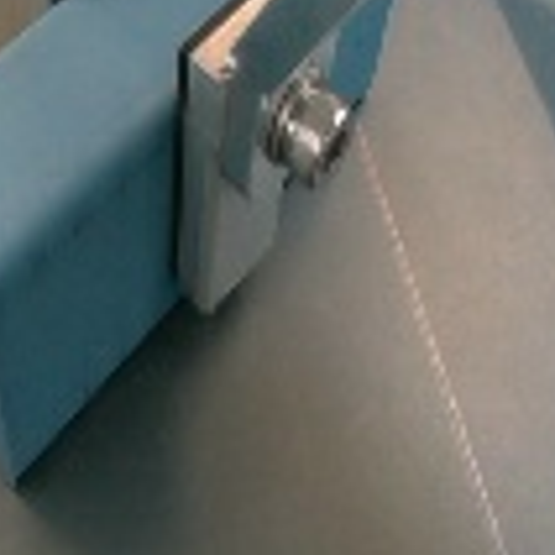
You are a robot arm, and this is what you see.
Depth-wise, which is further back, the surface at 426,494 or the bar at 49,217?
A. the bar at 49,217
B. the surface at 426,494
B
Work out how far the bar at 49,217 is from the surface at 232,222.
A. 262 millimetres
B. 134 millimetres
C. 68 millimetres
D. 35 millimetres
D
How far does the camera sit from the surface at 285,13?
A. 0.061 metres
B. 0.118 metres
B
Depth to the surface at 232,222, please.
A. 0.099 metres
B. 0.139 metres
B
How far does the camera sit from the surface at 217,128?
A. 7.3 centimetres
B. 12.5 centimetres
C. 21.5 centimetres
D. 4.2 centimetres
B
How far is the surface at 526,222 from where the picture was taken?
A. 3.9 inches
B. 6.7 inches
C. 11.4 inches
B
